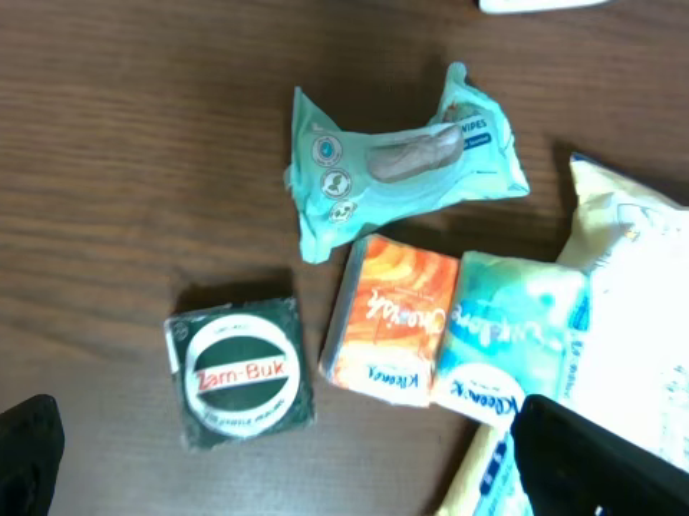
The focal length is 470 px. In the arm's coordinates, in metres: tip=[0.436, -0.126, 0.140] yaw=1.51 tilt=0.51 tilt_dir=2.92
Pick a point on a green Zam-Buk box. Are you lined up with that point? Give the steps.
Green Zam-Buk box: pixel (240, 371)
Spot straight below the gripper: (257, 343)
Offset right in the image ≈ -0.008 m
Offset up in the image ≈ -0.014 m
Image right, in the arm's axes = (cos(yaw), sin(yaw)) = (cos(1.51), sin(1.51)) = (0.061, 0.998)
Image up, in the arm's axes = (-sin(yaw), cos(yaw)) = (-0.998, 0.061)
Move = offset right × image right + offset up × image up = -0.008 × (0.061, 0.998) + (-0.014) × (-0.998, 0.061) = (0.013, -0.009) m
Goal = tip + move = (0.436, -0.126) + (0.013, -0.009) = (0.449, -0.135) m
Length of the move = √(0.013² + (-0.009)²) = 0.016 m
Lined up (within 0.02 m)? 0.016 < 0.02, so yes
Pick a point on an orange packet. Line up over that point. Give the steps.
Orange packet: pixel (396, 293)
Spot straight below the gripper: (257, 343)
Offset right in the image ≈ 0.065 m
Offset up in the image ≈ 0.023 m
Image right, in the arm's axes = (cos(yaw), sin(yaw)) = (cos(1.51), sin(1.51)) = (0.061, 0.998)
Image up, in the arm's axes = (-sin(yaw), cos(yaw)) = (-0.998, 0.061)
Move = offset right × image right + offset up × image up = 0.065 × (0.061, 0.998) + 0.023 × (-0.998, 0.061) = (-0.019, 0.066) m
Goal = tip + move = (0.436, -0.126) + (-0.019, 0.066) = (0.417, -0.060) m
Length of the move = √((-0.019)² + 0.066²) = 0.069 m
Lined up before moving (within 0.02 m)? 0.069 ≥ 0.02, so no
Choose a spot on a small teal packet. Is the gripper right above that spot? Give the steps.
Small teal packet: pixel (368, 179)
Spot straight below the gripper: (257, 343)
Offset right in the image ≈ 0.049 m
Offset up in the image ≈ 0.074 m
Image right, in the arm's axes = (cos(yaw), sin(yaw)) = (cos(1.51), sin(1.51)) = (0.061, 0.998)
Image up, in the arm's axes = (-sin(yaw), cos(yaw)) = (-0.998, 0.061)
Move = offset right × image right + offset up × image up = 0.049 × (0.061, 0.998) + 0.074 × (-0.998, 0.061) = (-0.071, 0.053) m
Goal = tip + move = (0.436, -0.126) + (-0.071, 0.053) = (0.365, -0.073) m
Length of the move = √((-0.071)² + 0.053²) = 0.089 m
Lined up (within 0.02 m)? 0.089 ≥ 0.02, so no
